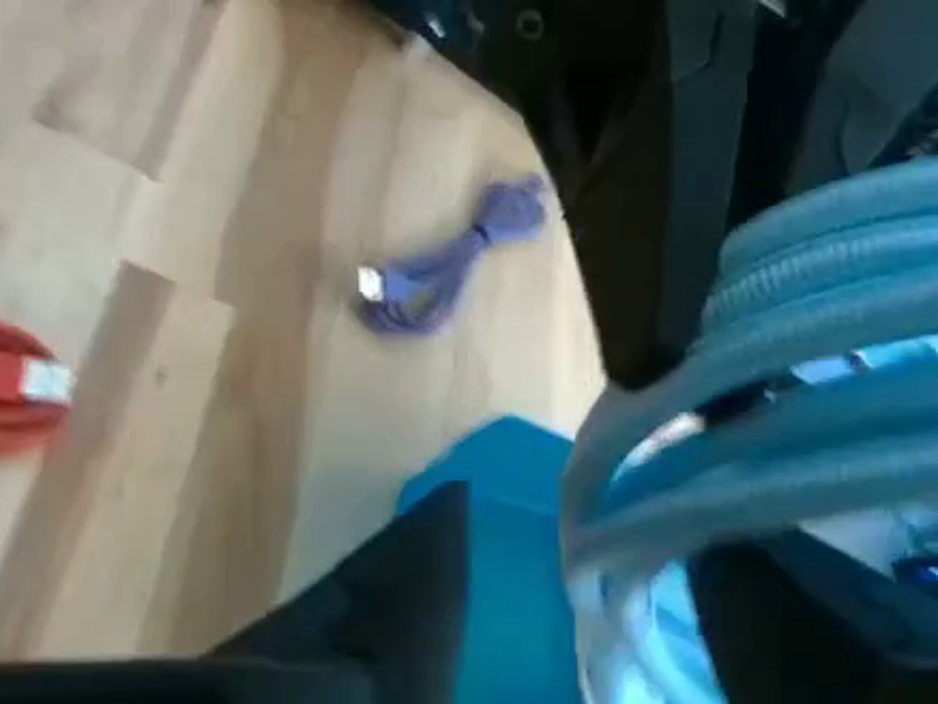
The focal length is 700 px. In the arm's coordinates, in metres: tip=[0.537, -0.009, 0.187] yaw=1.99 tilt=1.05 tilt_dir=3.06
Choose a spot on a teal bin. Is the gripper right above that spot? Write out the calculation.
Teal bin: at (496, 484)
Going straight down, the gripper lands at: (588, 506)
Offset right in the picture ≈ 0.094 m, ignoring height (the point only appears left of the landing spot because of the viewpoint)
Offset up in the picture ≈ 0.071 m
Picture right, in the arm's axes = (cos(yaw), sin(yaw)) = (cos(1.99), sin(1.99)) = (-0.407, 0.913)
Picture up, in the arm's axes = (-sin(yaw), cos(yaw)) = (-0.913, -0.407)
Move = offset right × picture right + offset up × picture up = 0.094 × (-0.407, 0.913) + 0.071 × (-0.913, -0.407) = (-0.103, 0.057) m
New position = tip + move = (0.537, -0.009) + (-0.103, 0.057) = (0.434, 0.048) m
Length of the move = √((-0.103)² + 0.057²) = 0.118 m
Lined up (within 0.02 m)? 0.118 ≥ 0.02, so no
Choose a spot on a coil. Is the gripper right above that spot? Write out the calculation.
Coil: at (872, 323)
Going straight down, the gripper lands at: (588, 506)
Offset right in the picture ≈ -0.012 m, ignoring height (the point only appears right of the landing spot because of the viewpoint)
Offset up in the picture ≈ 0.002 m
Picture right, in the arm's axes = (cos(yaw), sin(yaw)) = (cos(1.99), sin(1.99)) = (-0.407, 0.913)
Picture up, in the arm's axes = (-sin(yaw), cos(yaw)) = (-0.913, -0.407)
Move = offset right × picture right + offset up × picture up = -0.012 × (-0.407, 0.913) + 0.002 × (-0.913, -0.407) = (0.003, -0.012) m
New position = tip + move = (0.537, -0.009) + (0.003, -0.012) = (0.540, -0.021) m
Length of the move = √(0.003² + (-0.012)²) = 0.012 m
Lined up (within 0.02 m)? 0.012 < 0.02, so yes
